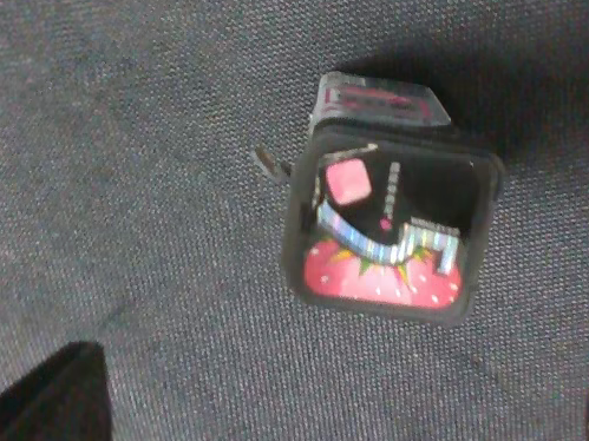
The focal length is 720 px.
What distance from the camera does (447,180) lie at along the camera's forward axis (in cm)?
14.8

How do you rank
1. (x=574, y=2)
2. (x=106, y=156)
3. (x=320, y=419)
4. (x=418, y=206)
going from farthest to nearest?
(x=320, y=419), (x=106, y=156), (x=574, y=2), (x=418, y=206)

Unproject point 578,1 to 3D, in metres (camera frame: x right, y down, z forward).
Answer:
(0.082, -0.063, 0.206)

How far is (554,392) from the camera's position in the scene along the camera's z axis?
0.249 m

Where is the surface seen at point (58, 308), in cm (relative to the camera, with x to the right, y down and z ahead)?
(-8.0, 3.0, 24.9)

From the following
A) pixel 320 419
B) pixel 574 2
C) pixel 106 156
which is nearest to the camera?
pixel 574 2

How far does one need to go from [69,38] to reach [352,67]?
86 millimetres

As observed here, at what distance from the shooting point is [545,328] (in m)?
0.241

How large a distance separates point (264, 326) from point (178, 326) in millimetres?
30

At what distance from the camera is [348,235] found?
0.153 metres

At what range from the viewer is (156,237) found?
0.239m

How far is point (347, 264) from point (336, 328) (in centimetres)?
9.5

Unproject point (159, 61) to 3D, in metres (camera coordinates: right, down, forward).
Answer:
(-0.041, -0.048, 0.219)

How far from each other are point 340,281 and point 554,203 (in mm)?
102

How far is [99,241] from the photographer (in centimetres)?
24.0

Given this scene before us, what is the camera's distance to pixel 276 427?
0.856ft

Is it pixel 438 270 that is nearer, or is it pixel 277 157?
pixel 438 270

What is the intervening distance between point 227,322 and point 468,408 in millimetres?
90

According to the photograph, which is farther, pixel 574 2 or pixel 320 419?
pixel 320 419

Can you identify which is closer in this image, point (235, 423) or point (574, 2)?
point (574, 2)

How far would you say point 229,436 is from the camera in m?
0.262

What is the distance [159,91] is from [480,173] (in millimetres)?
114

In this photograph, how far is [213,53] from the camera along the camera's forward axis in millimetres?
218
